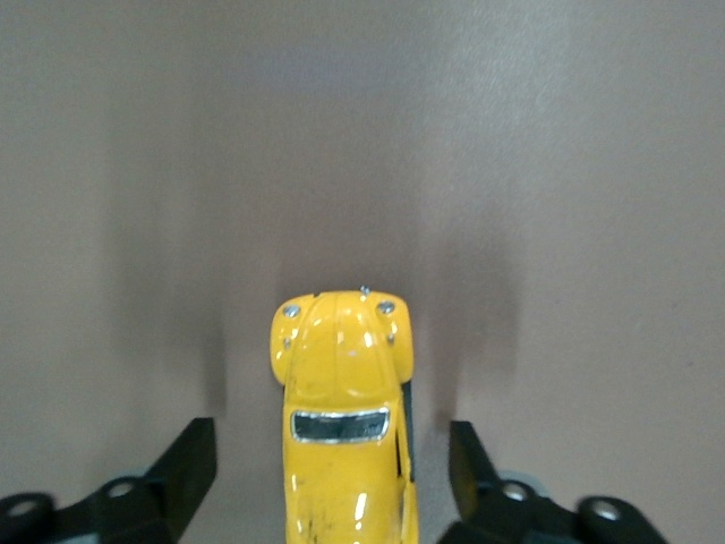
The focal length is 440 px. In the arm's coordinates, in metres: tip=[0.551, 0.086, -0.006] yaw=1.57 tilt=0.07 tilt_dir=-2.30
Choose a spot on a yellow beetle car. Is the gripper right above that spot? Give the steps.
Yellow beetle car: at (341, 345)
Spot straight below the gripper: (336, 433)
Error right in the picture ≈ 0.006 m
Error up in the picture ≈ 0.041 m
Picture right, in the arm's axes = (cos(yaw), sin(yaw)) = (cos(1.57), sin(1.57)) = (0.001, 1.000)
Picture up, in the arm's axes = (-sin(yaw), cos(yaw)) = (-1.000, 0.001)
Move = error right × picture right + error up × picture up = 0.006 × (0.001, 1.000) + 0.041 × (-1.000, 0.001) = (-0.041, 0.006) m
New position = tip + move = (0.551, 0.086) + (-0.041, 0.006) = (0.510, 0.092) m
Length of the move = √((-0.041)² + 0.006²) = 0.041 m
Lined up (within 0.02 m)? 0.041 ≥ 0.02, so no
